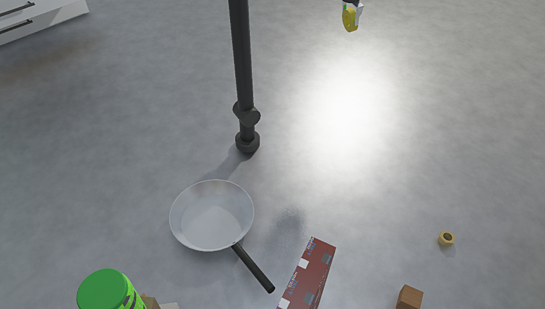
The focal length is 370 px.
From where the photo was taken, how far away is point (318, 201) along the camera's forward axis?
45.10 inches

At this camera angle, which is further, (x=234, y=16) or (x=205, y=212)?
(x=205, y=212)

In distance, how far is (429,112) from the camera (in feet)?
4.693

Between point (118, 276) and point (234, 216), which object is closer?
point (118, 276)

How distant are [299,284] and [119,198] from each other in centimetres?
70.4

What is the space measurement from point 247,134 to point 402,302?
0.668 meters

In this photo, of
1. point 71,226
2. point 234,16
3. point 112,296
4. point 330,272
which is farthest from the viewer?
point 71,226

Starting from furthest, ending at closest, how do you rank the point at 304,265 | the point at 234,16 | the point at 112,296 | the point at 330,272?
the point at 330,272 > the point at 234,16 > the point at 304,265 > the point at 112,296

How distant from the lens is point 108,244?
3.393 ft

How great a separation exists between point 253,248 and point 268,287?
0.536 feet

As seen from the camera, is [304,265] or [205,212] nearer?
[304,265]

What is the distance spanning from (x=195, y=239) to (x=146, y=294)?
184mm

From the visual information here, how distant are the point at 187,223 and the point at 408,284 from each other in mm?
626

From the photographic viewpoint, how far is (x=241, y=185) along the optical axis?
117.9 cm

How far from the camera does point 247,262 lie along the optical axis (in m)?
0.947

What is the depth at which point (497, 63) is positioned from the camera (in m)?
1.664

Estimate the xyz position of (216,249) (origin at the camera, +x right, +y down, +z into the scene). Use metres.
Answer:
(-0.147, 0.250, 0.983)

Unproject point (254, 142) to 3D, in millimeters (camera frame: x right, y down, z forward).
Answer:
(-60, -40, 1258)

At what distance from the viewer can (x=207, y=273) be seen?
0.984 meters

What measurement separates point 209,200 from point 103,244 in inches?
12.39

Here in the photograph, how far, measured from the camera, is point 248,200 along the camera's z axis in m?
1.098

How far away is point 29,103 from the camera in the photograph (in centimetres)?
142.0

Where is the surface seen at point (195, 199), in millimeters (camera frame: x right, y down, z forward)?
(-235, 138, 1131)
